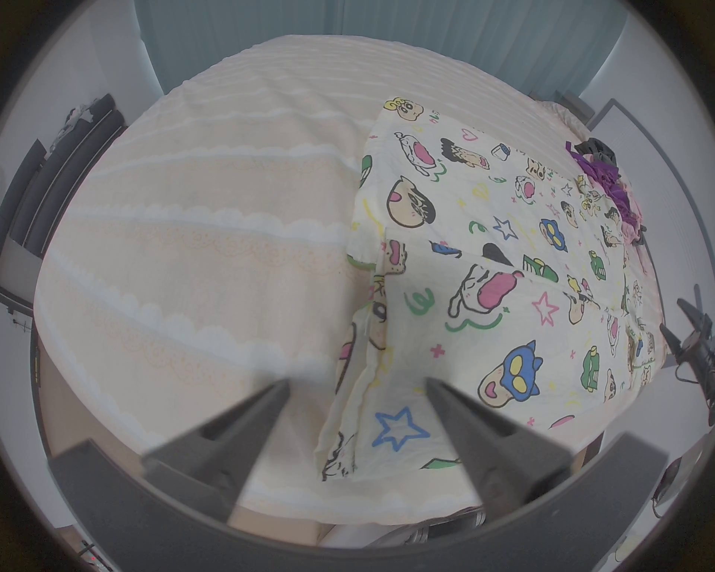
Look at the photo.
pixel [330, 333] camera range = 3.8 inches.
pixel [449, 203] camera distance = 5.3 inches.
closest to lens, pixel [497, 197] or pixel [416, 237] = Pixel [416, 237].
